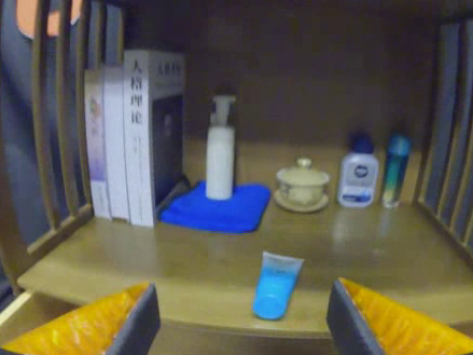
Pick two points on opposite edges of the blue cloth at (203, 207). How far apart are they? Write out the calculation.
Real span ≈ 14.1 cm
Edge pixels: (170, 206), (264, 209)
Span in pixels = √((264 − 170)² + (209 − 206)²) = 94 px
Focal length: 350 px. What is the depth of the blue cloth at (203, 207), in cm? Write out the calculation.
Distance from the camera = focal length × real span / span in pixels = 350 × 14.1 / 94 = 52.5 cm
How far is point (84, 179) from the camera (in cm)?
46.0
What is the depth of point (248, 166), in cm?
58.9
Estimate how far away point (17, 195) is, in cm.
104.7
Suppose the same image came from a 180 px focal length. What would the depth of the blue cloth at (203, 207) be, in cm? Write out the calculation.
Distance from the camera = focal length × real span / span in pixels = 180 × 14.1 / 94 = 27.0 cm
